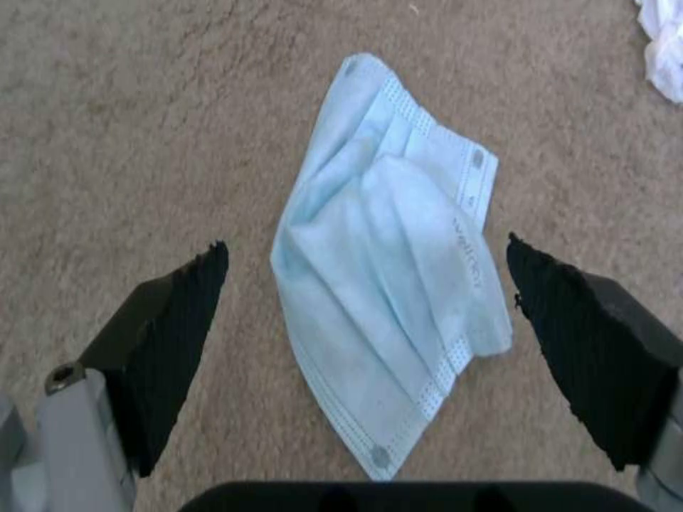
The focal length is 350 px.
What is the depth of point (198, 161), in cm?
15.4
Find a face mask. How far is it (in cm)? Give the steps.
Location: (392, 299)
Edge pixels: (275, 275), (491, 257)
Apparent size = sqrt((491 - 275)**2 + (275 - 257)**2) = 217 px
True size ~ 9.1 cm
Distance = focal length * true size / apparent size = 350 * 9.1 / 217 = 14.7 cm
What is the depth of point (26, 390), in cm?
13.4
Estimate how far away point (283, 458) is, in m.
0.13
